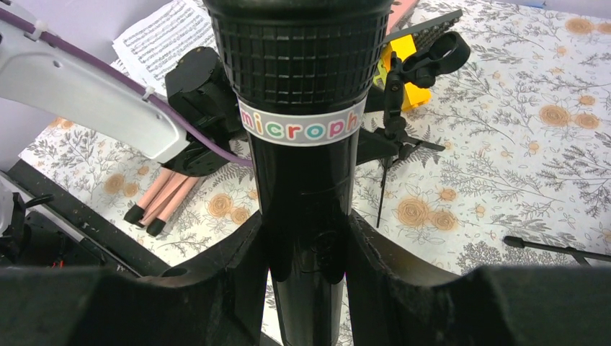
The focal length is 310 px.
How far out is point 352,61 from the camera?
0.227ft

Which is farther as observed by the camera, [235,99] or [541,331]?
[235,99]

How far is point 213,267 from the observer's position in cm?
7.9

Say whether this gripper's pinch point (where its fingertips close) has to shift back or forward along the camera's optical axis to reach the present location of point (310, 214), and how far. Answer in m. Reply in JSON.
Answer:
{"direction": "back", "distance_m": 0.053}

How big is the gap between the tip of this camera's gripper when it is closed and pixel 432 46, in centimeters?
20.8

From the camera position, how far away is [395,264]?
0.264 feet

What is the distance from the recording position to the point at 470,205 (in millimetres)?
425

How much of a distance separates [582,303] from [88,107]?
345 millimetres

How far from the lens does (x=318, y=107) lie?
74mm

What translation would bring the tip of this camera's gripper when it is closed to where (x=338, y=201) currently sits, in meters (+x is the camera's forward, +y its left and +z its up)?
(-0.051, -0.010, 0.010)

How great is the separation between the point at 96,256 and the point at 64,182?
0.189 metres

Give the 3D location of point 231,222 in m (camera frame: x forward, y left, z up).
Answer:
(0.475, 0.117, -0.070)

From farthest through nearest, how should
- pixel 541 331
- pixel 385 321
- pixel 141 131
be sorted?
pixel 141 131
pixel 385 321
pixel 541 331

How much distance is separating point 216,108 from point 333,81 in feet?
0.922

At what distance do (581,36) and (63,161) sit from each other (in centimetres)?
96.0

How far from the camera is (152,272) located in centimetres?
46.4

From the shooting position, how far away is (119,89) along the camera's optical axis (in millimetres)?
287

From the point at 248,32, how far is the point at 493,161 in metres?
0.474

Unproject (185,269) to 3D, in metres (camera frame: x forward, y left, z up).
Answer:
(0.076, 0.030, -0.023)

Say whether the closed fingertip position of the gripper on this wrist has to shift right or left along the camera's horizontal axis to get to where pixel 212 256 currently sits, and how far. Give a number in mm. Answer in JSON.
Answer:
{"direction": "left", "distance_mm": 26}

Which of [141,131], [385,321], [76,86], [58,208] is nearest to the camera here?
[385,321]

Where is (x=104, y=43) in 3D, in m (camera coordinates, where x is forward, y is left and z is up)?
(0.737, 0.489, 0.318)

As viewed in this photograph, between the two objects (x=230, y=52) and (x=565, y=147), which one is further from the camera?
(x=565, y=147)

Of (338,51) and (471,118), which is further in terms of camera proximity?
(471,118)

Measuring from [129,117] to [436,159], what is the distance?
15.79 inches

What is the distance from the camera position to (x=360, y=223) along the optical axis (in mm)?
117

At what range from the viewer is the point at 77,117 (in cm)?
28.2
